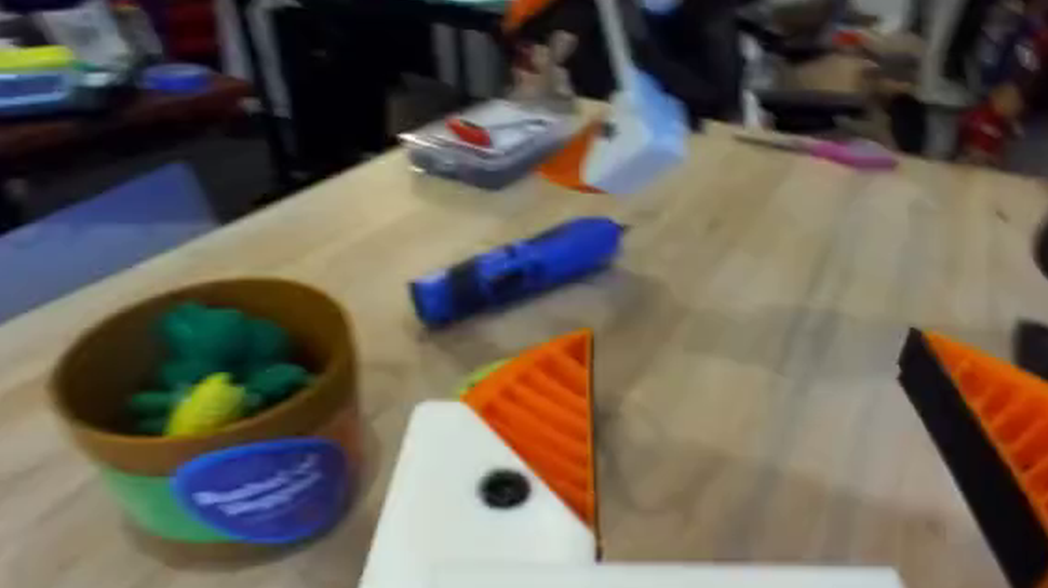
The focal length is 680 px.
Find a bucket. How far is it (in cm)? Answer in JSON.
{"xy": [211, 423], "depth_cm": 30.4}
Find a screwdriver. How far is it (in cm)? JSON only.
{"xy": [516, 270], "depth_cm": 54.5}
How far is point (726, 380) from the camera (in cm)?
48.3
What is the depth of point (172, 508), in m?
0.32
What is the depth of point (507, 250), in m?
0.55
